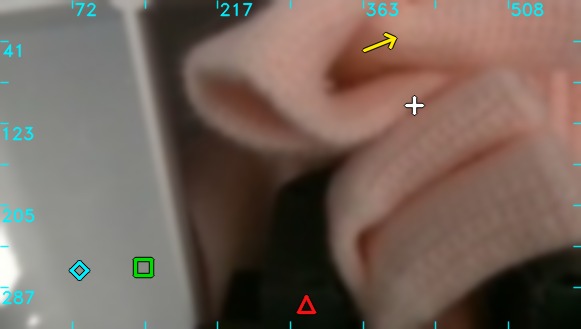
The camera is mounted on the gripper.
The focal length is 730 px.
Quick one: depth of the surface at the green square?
approx. 0.126 meters
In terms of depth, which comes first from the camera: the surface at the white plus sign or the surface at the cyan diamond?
the surface at the white plus sign
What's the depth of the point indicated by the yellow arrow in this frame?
approx. 0.060 meters
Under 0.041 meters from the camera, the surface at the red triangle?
no
